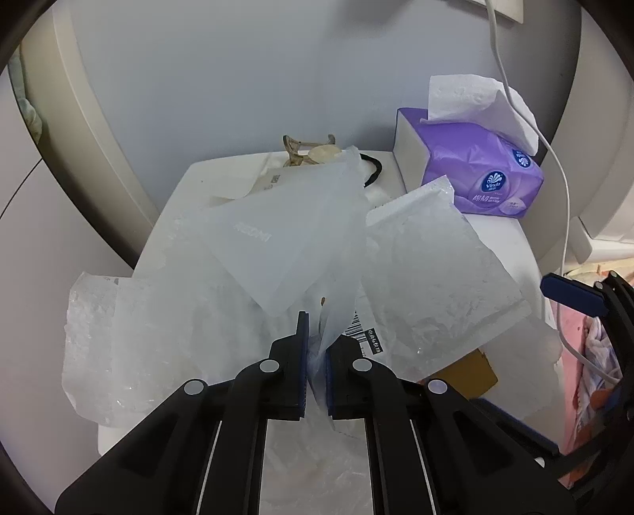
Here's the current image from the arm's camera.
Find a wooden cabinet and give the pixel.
Not in frame
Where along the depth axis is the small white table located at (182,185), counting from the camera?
245 mm
